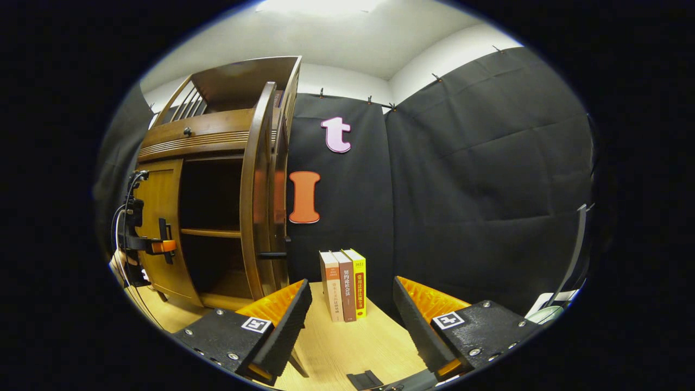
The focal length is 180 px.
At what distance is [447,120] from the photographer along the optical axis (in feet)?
2.623

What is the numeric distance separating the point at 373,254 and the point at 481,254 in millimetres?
652

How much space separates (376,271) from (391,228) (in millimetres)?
344

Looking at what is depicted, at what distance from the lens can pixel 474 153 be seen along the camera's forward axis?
661 mm

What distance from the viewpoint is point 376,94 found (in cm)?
212.5

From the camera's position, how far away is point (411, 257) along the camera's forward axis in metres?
1.011

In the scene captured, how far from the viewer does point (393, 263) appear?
1.104m

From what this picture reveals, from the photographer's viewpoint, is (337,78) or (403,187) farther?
(337,78)

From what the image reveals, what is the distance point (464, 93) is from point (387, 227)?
3.533 ft

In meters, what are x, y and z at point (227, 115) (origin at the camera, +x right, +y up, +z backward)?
(-0.342, 0.268, -0.346)

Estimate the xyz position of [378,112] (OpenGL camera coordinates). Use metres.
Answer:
(0.246, 0.824, -1.270)

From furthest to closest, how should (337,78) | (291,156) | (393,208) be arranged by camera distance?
(337,78)
(393,208)
(291,156)

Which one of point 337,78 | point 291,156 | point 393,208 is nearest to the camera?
point 291,156

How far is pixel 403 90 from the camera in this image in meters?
1.929

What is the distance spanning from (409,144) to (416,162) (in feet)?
0.609

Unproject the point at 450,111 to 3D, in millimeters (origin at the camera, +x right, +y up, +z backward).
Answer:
(596, 583, -762)

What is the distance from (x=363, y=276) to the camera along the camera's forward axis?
0.367 m

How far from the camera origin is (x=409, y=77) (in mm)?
1778

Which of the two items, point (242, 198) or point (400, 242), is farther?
point (400, 242)

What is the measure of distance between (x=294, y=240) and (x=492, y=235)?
100.0cm

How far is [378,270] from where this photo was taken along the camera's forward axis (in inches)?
40.90

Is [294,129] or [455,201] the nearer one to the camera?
[455,201]

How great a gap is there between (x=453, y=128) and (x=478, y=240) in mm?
677
